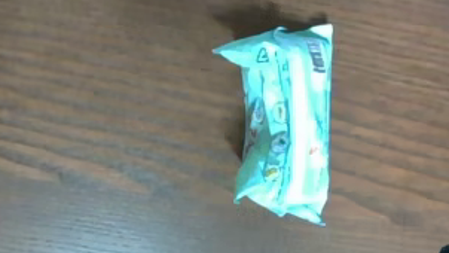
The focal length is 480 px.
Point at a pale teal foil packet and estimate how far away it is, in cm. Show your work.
Location: (283, 58)
Edge pixels: (273, 31), (273, 210)
Apparent size = 210 - 31 = 179 px
Actual size ≈ 10.5 cm
Depth = focal length · actual size / apparent size = 480 · 10.5 / 179 = 28.2 cm
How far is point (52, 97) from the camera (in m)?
0.315
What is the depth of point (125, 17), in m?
0.321
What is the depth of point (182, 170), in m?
0.317
